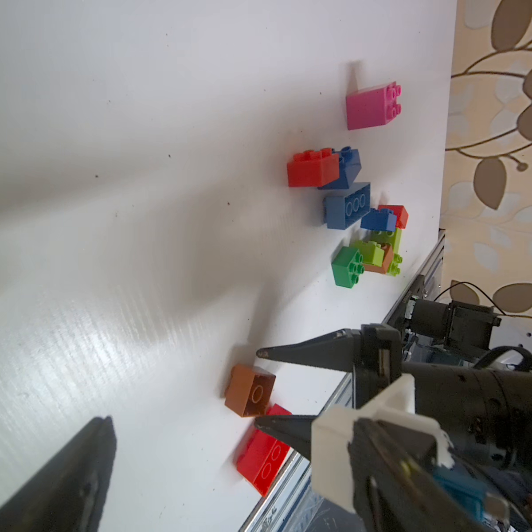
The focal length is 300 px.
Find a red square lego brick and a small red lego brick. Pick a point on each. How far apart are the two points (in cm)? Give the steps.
Red square lego brick: at (398, 209), depth ≈ 39.0 cm
Small red lego brick: at (262, 459), depth ≈ 25.4 cm
Gap in the image plane ≈ 29.5 cm
Depth gap = 39.0 − 25.4 = 13.6 cm
Distance = √(gap in the image plane² + depth gap²) = √(29.5² + 13.6²) = 32.5 cm
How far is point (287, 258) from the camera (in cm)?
27.3
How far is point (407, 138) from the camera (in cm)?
45.4
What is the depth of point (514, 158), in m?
0.620
